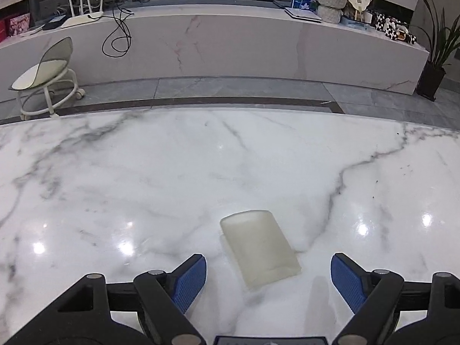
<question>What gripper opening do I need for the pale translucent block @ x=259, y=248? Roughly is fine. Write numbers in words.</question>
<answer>Four centimetres</answer>
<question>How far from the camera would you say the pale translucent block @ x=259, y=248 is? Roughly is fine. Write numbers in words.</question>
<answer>Eighteen centimetres</answer>
